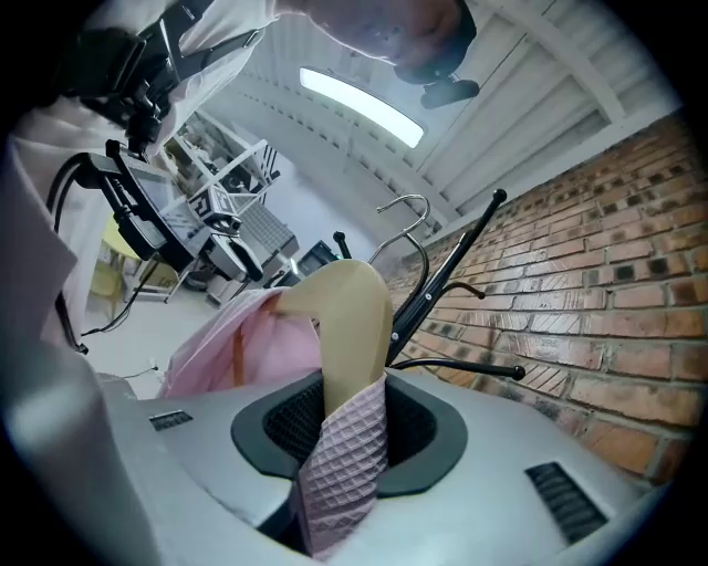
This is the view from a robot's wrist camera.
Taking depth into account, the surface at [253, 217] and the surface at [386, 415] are 3.4m apart.
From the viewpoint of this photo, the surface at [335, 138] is 2.0m away.
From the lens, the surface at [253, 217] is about 2.7m away.
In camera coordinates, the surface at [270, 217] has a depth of 2.8m.
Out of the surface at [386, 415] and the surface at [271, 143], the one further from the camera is the surface at [271, 143].
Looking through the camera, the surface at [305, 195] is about 4.7m away.
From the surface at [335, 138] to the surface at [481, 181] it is 2.0m.
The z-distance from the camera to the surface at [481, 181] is 1.2m.
